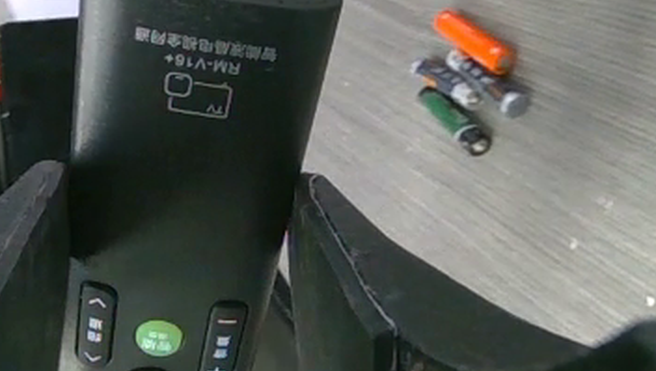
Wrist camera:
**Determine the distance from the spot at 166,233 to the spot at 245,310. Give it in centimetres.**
2.0 cm

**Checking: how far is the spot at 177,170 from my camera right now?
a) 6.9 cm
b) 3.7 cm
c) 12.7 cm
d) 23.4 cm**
c)

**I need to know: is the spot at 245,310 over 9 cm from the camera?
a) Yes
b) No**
a)

